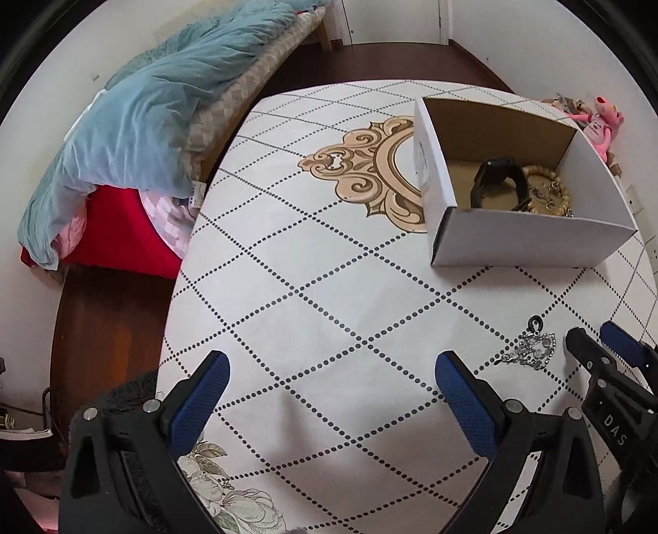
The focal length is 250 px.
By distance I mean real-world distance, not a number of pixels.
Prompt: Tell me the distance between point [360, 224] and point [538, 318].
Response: approx 6.3 inches

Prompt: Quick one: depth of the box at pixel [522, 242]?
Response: It's roughly 5.0 inches from the lens.

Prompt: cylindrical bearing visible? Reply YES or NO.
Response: NO

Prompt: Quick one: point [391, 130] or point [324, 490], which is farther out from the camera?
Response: Looks like point [391, 130].

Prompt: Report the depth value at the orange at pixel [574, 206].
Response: I don't see any orange in this image.

